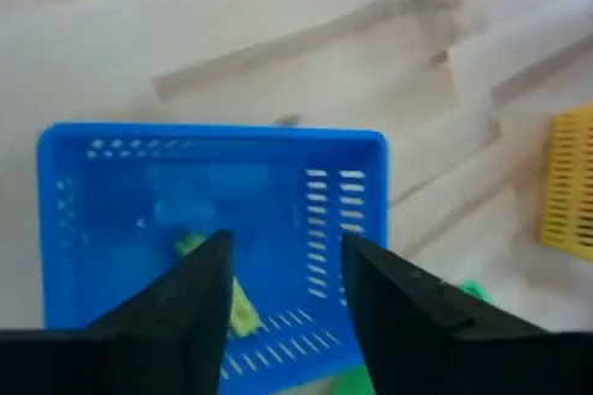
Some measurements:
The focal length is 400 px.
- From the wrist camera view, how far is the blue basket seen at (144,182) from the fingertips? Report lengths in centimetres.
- ~11.3 cm.
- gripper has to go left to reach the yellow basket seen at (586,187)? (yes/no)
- No.
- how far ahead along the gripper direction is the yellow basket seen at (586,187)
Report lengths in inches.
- ~9.1 in.
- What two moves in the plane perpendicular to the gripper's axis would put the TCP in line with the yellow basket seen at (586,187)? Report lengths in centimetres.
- Right: 28.8 cm; down: 7.0 cm.
